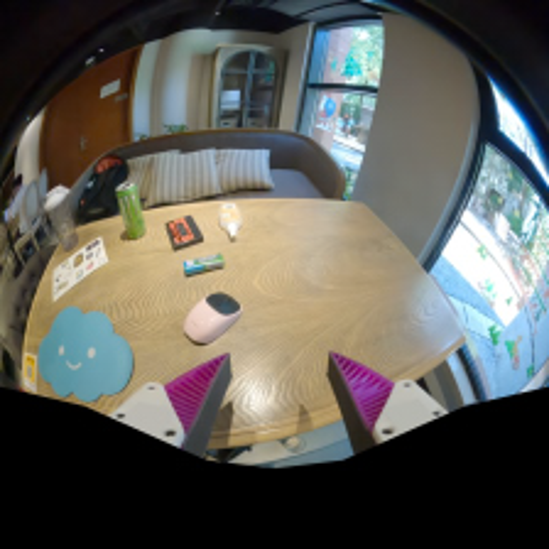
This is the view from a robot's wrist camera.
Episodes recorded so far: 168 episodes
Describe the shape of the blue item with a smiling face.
A puffy cloud shape
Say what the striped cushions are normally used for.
They are normally used to make a seat more comfortable to sit on or lean against.
Range to the spot at pixel (x=207, y=395), in millimetres?
The camera is 96 mm from the spot at pixel (x=207, y=395).
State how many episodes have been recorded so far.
168 episodes
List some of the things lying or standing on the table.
On the table there are a green can, a dark item with red markings, a pale pink rounded object, a blue smiling mat and a white sheet with small pictures.
